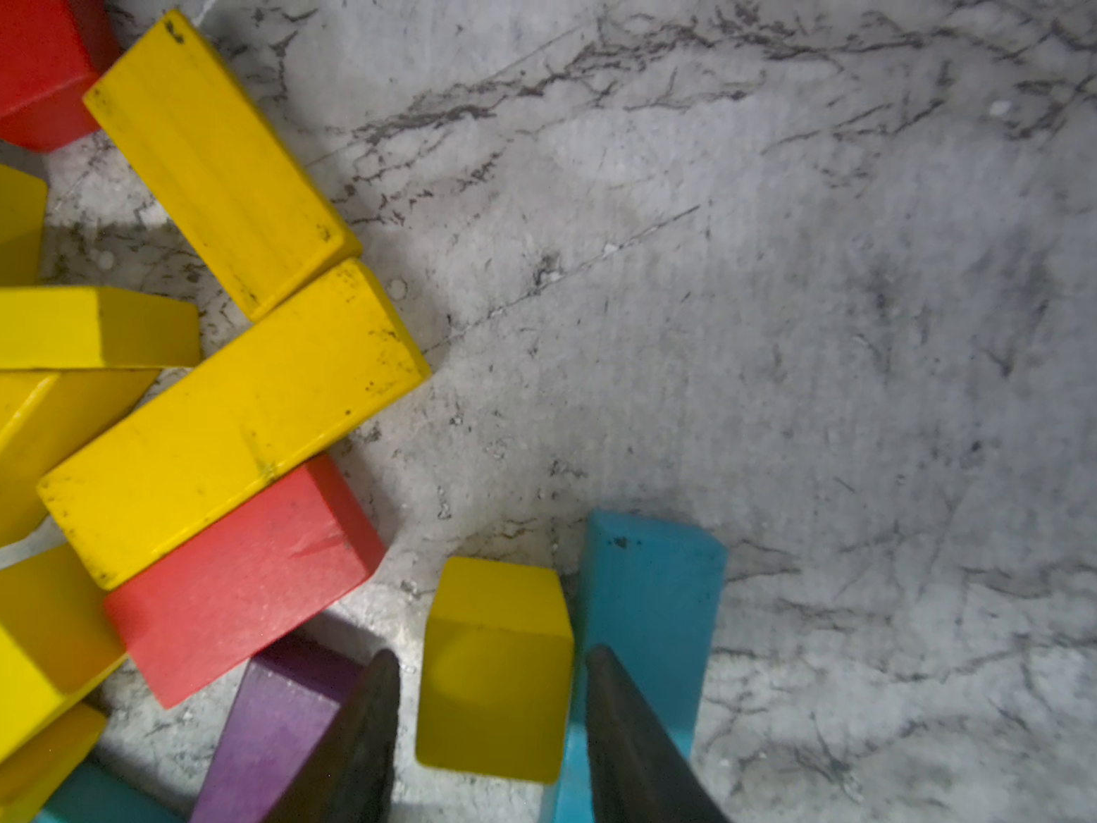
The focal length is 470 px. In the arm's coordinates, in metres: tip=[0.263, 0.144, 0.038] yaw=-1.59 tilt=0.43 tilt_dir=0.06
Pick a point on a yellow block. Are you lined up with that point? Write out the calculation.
Yellow block: at (494, 608)
Where the gripper would land: (496, 680)
Gap right in the picture ≈ 0.000 m
Gap up in the picture ≈ 0.012 m
Picture right, in the arm's axes = (cos(yaw), sin(yaw)) = (cos(-1.59), sin(-1.59)) = (-0.019, -1.000)
Picture up, in the arm's axes = (-sin(yaw), cos(yaw)) = (1.000, -0.019)
Move = gap right × picture right + gap up × picture up = 0.000 × (-0.019, -1.000) + 0.012 × (1.000, -0.019) = (0.012, 0.000) m
Target = tip + move = (0.263, 0.144) + (0.012, 0.000) = (0.275, 0.144) m
Distance to move = √(0.012² + 0.000²) = 0.012 m
Lined up (within 0.02 m)? 0.012 < 0.02, so yes
